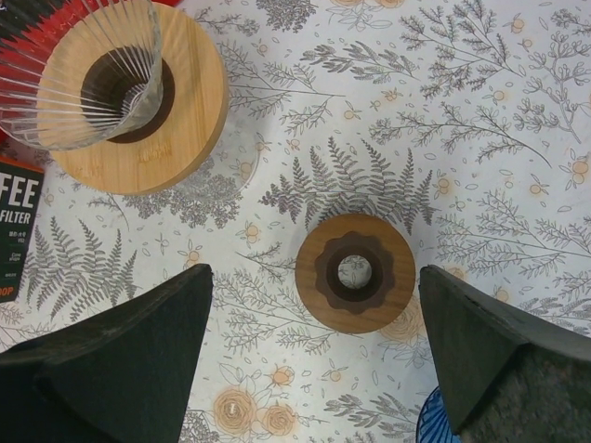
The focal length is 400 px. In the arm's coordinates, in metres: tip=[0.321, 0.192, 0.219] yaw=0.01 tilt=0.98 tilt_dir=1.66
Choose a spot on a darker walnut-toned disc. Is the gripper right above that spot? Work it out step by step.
Darker walnut-toned disc: pixel (352, 310)
Spot straight below the gripper: (345, 270)
Error right in the picture ≈ 0.007 m
Error up in the picture ≈ -0.032 m
Picture right, in the arm's axes = (cos(yaw), sin(yaw)) = (cos(0.01), sin(0.01)) = (1.000, 0.010)
Picture up, in the arm's axes = (-sin(yaw), cos(yaw)) = (-0.010, 1.000)
Move = error right × picture right + error up × picture up = 0.007 × (1.000, 0.010) + (-0.032) × (-0.010, 1.000) = (0.007, -0.032) m
Goal = tip + move = (0.321, 0.192) + (0.007, -0.032) = (0.328, 0.160) m
Distance to move = √(0.007² + (-0.032)²) = 0.033 m
Lined up (within 0.02 m)? 0.033 ≥ 0.02, so no
